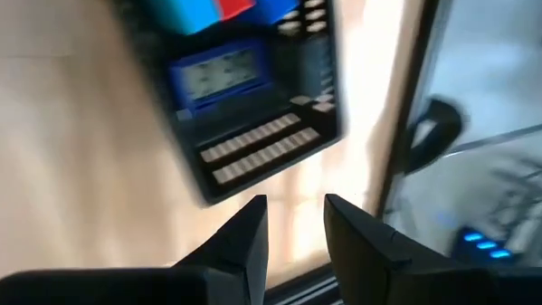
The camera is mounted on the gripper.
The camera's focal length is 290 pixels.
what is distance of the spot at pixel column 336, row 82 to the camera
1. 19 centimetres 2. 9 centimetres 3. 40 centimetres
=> 1
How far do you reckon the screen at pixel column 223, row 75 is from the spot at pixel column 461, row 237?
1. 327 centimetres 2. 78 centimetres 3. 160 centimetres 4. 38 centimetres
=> 1
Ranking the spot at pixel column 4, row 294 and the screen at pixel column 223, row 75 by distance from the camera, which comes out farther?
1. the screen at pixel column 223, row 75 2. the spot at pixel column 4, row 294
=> 1
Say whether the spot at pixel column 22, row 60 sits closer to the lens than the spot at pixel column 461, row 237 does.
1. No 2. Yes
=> 2
